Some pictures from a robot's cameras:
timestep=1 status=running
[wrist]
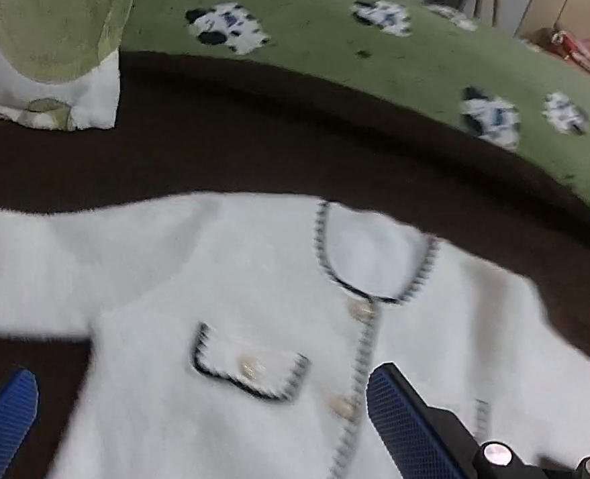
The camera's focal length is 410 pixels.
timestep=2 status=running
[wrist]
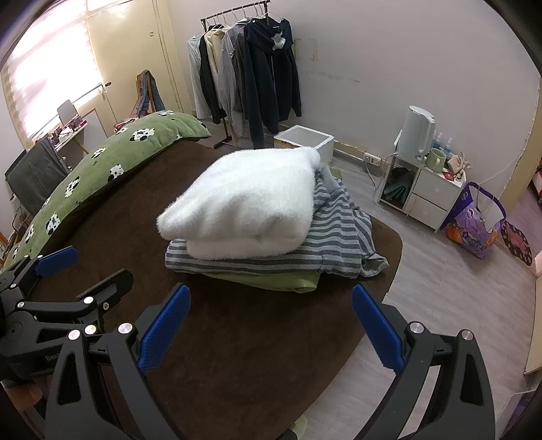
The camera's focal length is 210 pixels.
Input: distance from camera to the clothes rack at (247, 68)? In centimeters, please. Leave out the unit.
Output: 114.9
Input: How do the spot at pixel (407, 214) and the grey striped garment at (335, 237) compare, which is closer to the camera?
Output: grey striped garment at (335, 237)
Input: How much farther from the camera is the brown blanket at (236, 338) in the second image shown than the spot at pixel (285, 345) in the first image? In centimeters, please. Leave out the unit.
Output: 6.9
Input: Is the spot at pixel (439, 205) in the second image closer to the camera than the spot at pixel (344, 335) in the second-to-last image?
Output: No.
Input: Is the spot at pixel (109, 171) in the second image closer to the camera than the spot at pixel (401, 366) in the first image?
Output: No.
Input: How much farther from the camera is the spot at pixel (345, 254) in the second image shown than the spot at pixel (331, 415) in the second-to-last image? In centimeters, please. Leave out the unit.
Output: 11.8
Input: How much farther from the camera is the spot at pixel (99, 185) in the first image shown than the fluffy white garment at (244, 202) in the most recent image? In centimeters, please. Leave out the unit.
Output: 8.8
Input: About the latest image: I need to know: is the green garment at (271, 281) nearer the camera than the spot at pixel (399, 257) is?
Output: Yes.
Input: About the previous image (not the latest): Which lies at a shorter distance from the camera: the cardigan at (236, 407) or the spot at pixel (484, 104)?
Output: cardigan at (236, 407)
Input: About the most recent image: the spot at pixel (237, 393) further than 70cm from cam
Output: No.
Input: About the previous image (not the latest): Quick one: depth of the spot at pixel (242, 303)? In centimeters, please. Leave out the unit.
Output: 40.6
